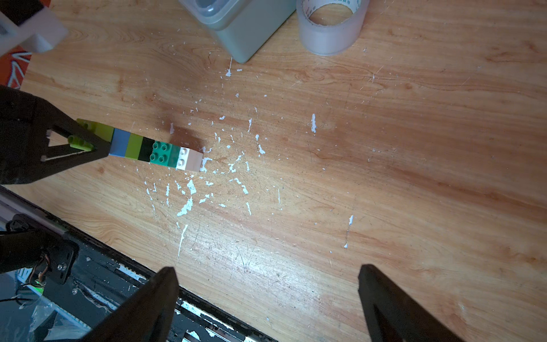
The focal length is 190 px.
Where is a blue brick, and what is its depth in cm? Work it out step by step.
Position in the image: (120, 138)
Opposite edges: (116, 155), (122, 130)
Apparent size = √((122 - 116)² + (155 - 130)²) = 26 px
Real size ≈ 3.1 cm
Distance = focal length · real size / apparent size = 190 · 3.1 / 26 = 22.7 cm
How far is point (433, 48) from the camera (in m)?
0.267
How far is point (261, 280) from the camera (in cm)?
28.3
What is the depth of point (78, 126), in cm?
20.0
